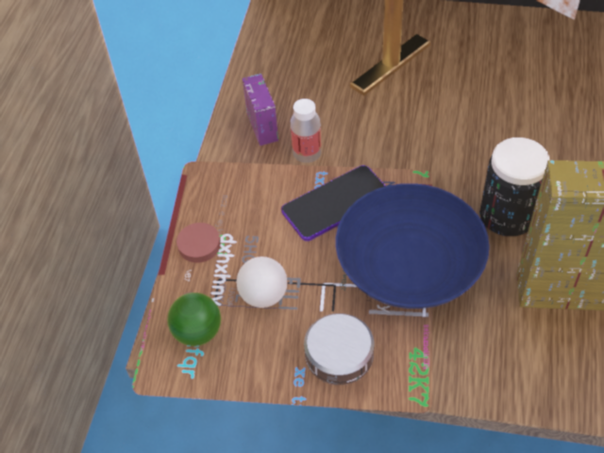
If I drew a straight line from the can at (339, 348) to the bowl at (411, 245), how long would it be? Answer in centimeters.
Straight line: 20.2 centimeters.
Which one is farther, camera-wise: the spot at (317, 220) or the can at (339, 348)?
The spot at (317, 220) is the more distant one.
delta depth the spot at (35, 180) vs the phone at (328, 202)? Answer in centimeters.
About 28.7 centimeters further away.
